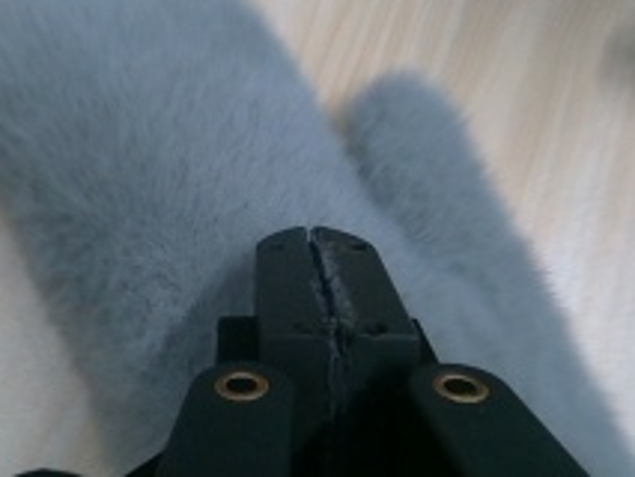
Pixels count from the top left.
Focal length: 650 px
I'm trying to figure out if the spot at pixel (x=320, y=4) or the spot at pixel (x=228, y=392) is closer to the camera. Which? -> The spot at pixel (x=228, y=392).
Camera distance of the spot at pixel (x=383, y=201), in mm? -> 162 millimetres.
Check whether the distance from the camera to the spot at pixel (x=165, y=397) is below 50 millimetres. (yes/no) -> No.
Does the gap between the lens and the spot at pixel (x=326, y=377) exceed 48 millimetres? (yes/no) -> Yes.
